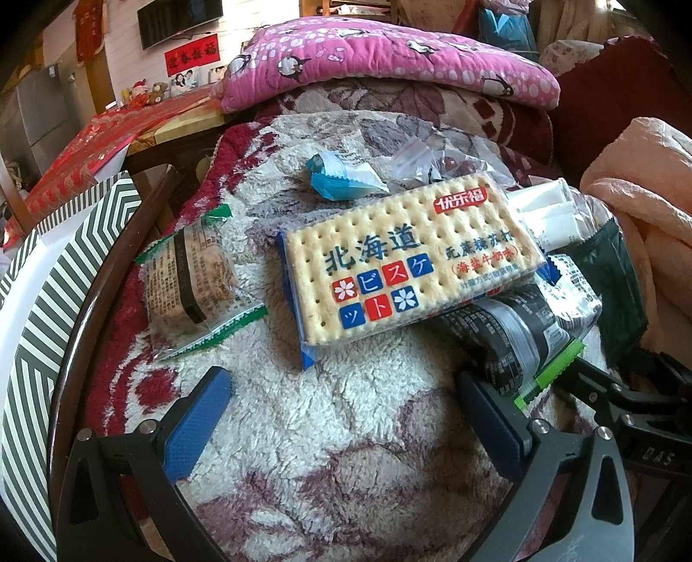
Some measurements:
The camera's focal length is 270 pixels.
Input: Give me the direct distance from the point at <320, 225> to the cracker pack at <411, 255>. Answer in mm.
Output: 43 mm or so.
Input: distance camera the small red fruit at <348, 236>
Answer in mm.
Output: There isn't a small red fruit in this view.
Input: Give me the range from the camera to the point at <471, 479>. Answer in mm.
Output: About 75 mm from the camera.
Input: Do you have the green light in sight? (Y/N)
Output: N
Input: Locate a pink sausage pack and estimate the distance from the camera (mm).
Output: I'd need a view that shows the pink sausage pack, and this one doesn't.
Input: Which is closest to the camera between the point at <142, 349> and the point at <349, 472>?
Output: Closer: the point at <349, 472>
